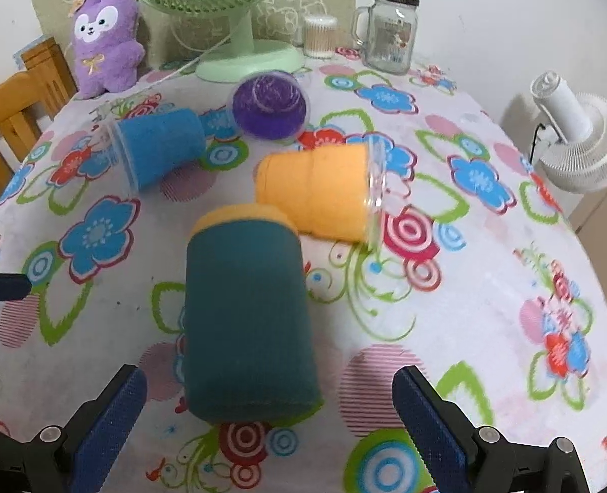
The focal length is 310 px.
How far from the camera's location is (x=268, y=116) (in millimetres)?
302

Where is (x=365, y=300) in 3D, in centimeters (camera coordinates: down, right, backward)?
(3.5, 4.2, -20.1)

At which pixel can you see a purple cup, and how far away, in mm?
[270, 102], 289 mm

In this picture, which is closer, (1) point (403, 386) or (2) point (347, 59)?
(1) point (403, 386)

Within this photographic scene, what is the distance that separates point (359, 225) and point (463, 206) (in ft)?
0.462

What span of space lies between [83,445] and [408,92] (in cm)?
49.8

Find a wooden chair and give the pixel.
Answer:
[5,114]

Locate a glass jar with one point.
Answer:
(392, 34)

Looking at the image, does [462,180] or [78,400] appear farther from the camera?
[462,180]

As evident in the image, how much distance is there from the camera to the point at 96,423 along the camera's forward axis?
0.063 metres

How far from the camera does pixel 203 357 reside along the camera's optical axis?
0.123 meters

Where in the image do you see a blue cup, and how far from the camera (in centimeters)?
(158, 150), 22.9 centimeters

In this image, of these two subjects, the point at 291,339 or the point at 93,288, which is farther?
the point at 93,288

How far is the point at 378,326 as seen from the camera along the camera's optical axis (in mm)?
190

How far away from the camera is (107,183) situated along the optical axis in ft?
0.884

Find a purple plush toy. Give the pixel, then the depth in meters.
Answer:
(105, 39), 0.343 meters

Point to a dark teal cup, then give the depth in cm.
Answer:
(249,315), 13.2 cm

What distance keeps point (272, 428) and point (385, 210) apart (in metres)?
0.186

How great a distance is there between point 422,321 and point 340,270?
0.222ft

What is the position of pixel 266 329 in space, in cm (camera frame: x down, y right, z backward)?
(3.6, -1.6, -12.9)

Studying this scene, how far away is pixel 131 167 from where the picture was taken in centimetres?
21.3

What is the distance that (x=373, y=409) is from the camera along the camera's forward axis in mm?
159

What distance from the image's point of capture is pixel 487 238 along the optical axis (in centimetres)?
24.0
